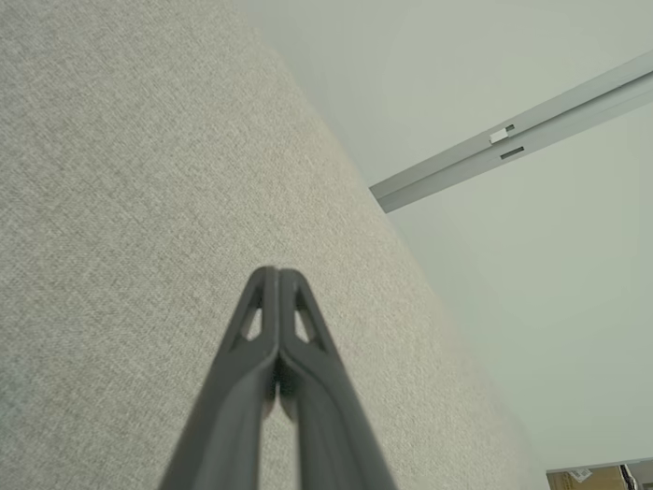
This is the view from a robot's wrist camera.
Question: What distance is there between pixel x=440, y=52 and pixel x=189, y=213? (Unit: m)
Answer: about 0.58 meters

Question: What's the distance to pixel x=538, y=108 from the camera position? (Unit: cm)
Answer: about 69 centimeters

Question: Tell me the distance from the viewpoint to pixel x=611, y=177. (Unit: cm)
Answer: about 75 centimeters

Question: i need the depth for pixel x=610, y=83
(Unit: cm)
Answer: about 66 centimeters

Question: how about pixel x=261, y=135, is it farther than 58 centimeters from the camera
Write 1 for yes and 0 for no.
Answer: 0

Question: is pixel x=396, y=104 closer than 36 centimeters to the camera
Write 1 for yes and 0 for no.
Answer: 0

